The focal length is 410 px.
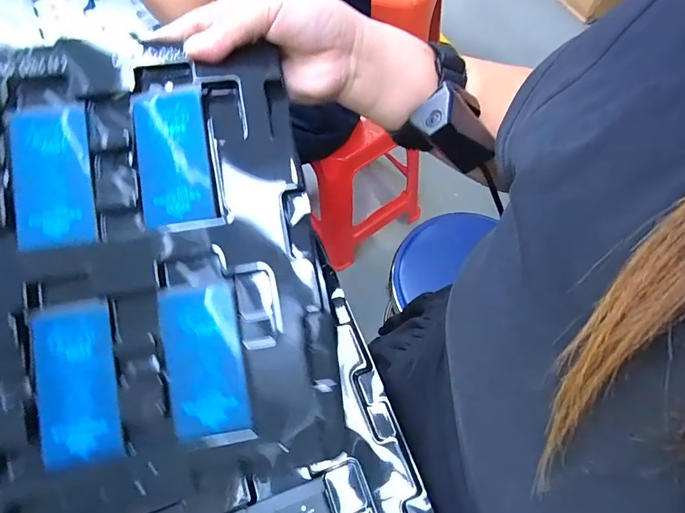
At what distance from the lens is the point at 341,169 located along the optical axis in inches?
40.07

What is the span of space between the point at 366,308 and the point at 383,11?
905 millimetres

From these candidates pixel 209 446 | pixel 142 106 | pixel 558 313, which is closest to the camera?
pixel 558 313

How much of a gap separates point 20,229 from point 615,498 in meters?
0.32

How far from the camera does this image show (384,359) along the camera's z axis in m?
0.44

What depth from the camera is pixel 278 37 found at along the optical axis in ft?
0.86

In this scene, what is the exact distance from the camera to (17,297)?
9.34 inches

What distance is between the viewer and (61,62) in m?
0.25

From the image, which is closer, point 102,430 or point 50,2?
point 102,430

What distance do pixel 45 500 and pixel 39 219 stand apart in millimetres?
156

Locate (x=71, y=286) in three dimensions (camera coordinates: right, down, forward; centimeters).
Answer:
(-15.8, 1.7, 24.0)

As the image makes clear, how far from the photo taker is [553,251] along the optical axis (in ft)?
0.56

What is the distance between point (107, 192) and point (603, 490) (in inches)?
11.23

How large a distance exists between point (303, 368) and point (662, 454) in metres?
0.17

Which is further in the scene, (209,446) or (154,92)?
(154,92)

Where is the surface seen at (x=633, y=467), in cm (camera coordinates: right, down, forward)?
(10.0, 7.3, 14.1)

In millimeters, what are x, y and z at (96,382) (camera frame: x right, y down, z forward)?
(-140, 72, 234)

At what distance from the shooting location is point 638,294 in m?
0.14

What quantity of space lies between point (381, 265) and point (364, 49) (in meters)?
1.08

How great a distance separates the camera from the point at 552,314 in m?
0.17

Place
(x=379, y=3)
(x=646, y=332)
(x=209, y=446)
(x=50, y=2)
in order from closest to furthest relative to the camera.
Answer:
1. (x=646, y=332)
2. (x=209, y=446)
3. (x=50, y=2)
4. (x=379, y=3)

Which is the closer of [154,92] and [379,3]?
[154,92]

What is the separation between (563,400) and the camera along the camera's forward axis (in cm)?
16.0
